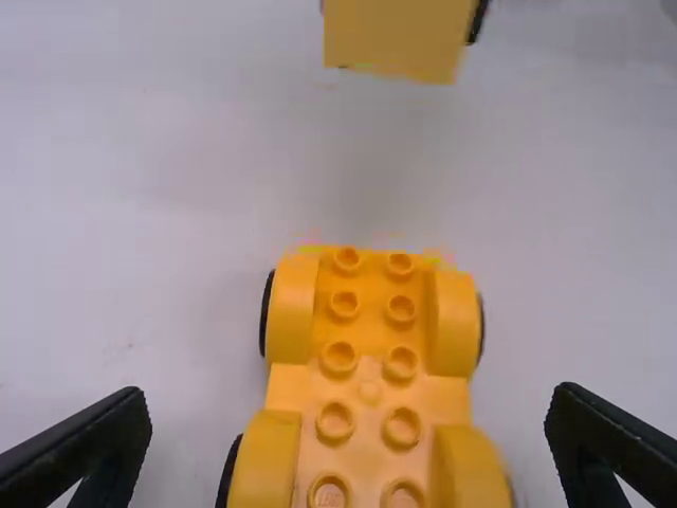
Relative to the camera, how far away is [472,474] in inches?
3.21

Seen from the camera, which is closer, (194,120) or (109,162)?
(109,162)

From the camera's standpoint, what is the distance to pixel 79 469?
71 mm

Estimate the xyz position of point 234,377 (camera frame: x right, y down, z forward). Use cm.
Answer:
(-3.4, 3.6, 12.4)

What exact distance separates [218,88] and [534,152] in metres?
0.171

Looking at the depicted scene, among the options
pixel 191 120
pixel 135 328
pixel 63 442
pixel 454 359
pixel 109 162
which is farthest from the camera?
pixel 191 120

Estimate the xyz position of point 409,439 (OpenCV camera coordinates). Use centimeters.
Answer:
(1.4, 4.1, 9.4)

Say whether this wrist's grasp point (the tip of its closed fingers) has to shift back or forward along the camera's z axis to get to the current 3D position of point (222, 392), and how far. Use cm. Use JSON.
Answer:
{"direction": "forward", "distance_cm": 2.6}

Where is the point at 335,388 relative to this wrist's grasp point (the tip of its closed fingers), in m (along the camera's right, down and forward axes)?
(-0.003, -0.002, 0.007)

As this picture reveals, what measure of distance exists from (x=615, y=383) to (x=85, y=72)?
11.26 inches

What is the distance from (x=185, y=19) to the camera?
27.4cm

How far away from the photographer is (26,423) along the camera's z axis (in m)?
0.111

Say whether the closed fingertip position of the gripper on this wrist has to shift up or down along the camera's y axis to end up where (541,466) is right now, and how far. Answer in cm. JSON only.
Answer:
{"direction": "down", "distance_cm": 2.4}

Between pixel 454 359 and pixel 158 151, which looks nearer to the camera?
pixel 454 359

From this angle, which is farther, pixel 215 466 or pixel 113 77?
pixel 113 77

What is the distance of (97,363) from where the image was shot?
0.123 m

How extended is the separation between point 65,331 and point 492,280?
0.480ft

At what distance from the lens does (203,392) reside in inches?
4.74

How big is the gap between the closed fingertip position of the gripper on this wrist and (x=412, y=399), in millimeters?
16

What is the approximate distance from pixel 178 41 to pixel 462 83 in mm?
177

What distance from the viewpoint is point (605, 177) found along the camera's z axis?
20.1cm

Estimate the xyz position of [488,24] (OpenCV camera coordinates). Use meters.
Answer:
(0.106, -0.176, 0.308)

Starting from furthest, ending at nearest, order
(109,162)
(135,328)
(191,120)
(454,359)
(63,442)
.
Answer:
(191,120), (109,162), (135,328), (454,359), (63,442)

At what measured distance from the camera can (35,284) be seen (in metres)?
0.138

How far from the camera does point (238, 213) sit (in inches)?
6.54

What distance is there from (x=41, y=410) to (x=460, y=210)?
16.1 cm

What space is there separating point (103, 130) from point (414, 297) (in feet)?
0.557
